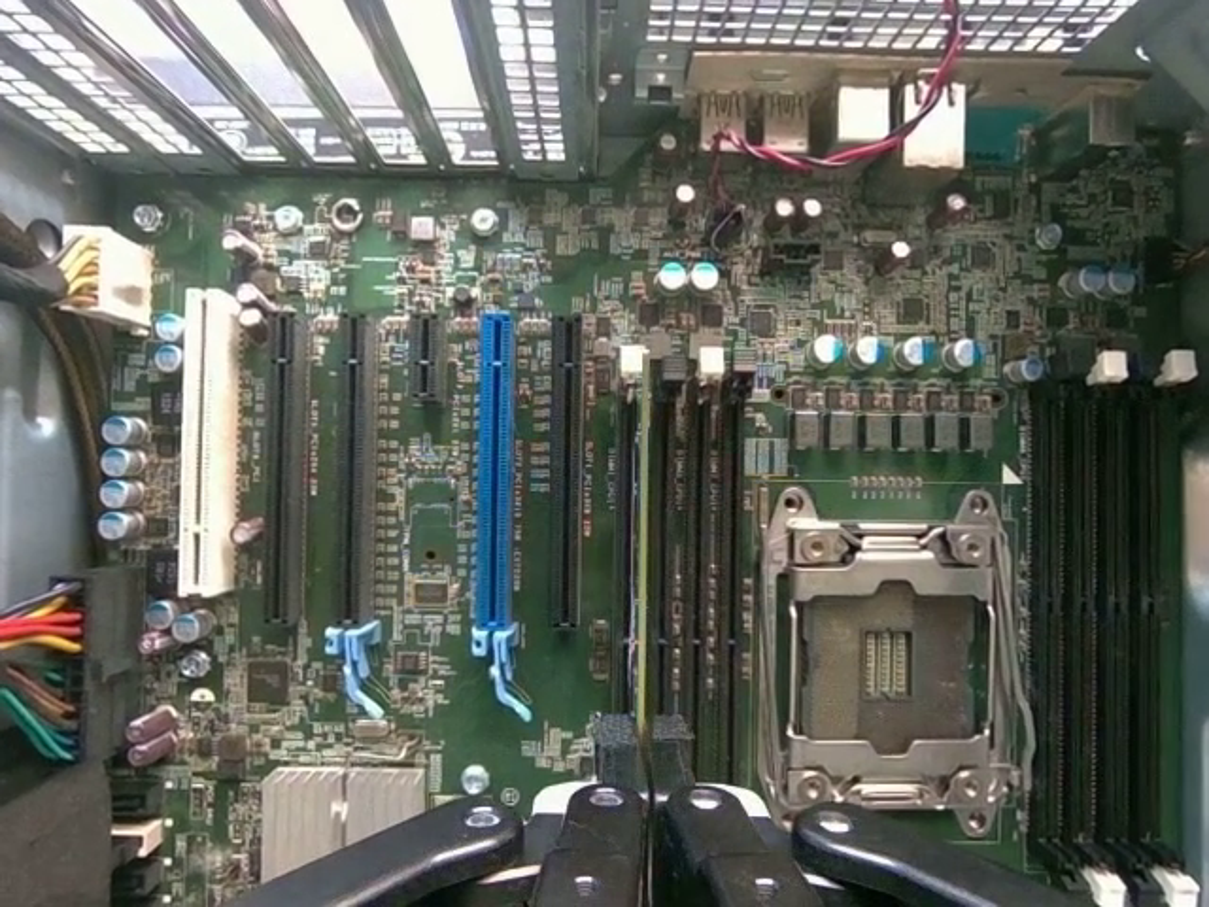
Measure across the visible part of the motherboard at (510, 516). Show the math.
Physical size ≈ 32.0 cm
Edges: (104, 532), (1176, 490)
Size in pixels = √((1176 - 104)² + (532 - 490)²) = 1073 px
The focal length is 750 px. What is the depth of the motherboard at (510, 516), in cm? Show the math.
Depth = focal length · physical size / size in pixels = 750 · 32.0 / 1073 = 22.4 cm
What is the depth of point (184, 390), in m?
0.206
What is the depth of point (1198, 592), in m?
0.223
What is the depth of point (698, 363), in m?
0.211
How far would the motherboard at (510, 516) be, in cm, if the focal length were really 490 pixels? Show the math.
Depth = focal length · physical size / size in pixels = 490 · 32.0 / 1073 = 14.6 cm
